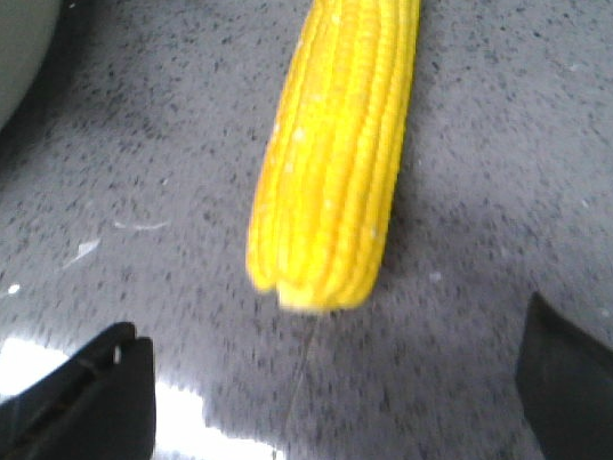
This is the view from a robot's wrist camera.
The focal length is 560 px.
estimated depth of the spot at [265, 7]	10.2 in
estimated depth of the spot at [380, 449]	8.7 in
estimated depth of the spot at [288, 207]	7.7 in
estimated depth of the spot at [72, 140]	9.7 in
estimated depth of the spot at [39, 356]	9.0 in
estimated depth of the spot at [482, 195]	9.4 in
